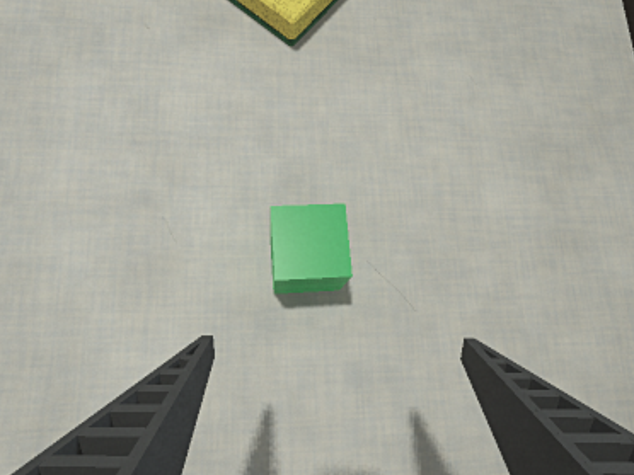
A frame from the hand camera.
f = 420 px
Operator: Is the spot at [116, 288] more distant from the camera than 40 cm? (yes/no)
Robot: No.
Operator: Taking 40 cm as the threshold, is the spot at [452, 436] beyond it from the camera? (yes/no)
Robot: No.
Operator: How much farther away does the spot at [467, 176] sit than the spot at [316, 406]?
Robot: 6.5 cm.
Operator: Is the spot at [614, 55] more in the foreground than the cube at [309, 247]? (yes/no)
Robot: No.
